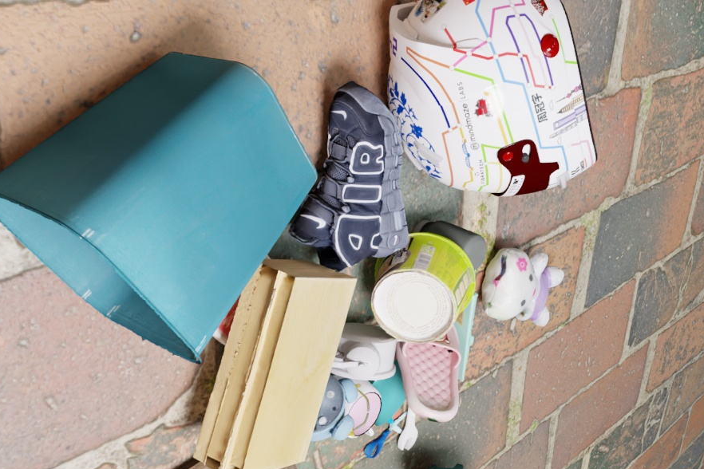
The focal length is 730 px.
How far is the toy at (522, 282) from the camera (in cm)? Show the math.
Opposite edges: (482, 281), (562, 281)
True size across the line of sight ≈ 14.3 cm
Size in the image = 562 - 482 = 80 px
Depth = focal length · true size / size in the image = 730 · 14.3 / 80 = 130.5 cm
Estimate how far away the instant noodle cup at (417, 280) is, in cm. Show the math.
Opposite edges: (423, 231), (423, 342)
True size across the line of sight ≈ 15.4 cm
Size in the image = 342 - 231 = 111 px
Depth = focal length · true size / size in the image = 730 · 15.4 / 111 = 101.3 cm
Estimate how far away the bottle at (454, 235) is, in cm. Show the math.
Opposite edges: (417, 223), (484, 262)
True size across the line of sight ≈ 11.4 cm
Size in the image = √((484 - 417)² + (262 - 223)²) = 78 px
Depth = focal length · true size / size in the image = 730 · 11.4 / 78 = 106.7 cm
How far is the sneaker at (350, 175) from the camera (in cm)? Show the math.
Opposite edges: (379, 98), (323, 265)
True size across the line of sight ≈ 21.6 cm
Size in the image = √((379 - 323)² + (265 - 98)²) = 176 px
Depth = focal length · true size / size in the image = 730 · 21.6 / 176 = 89.6 cm
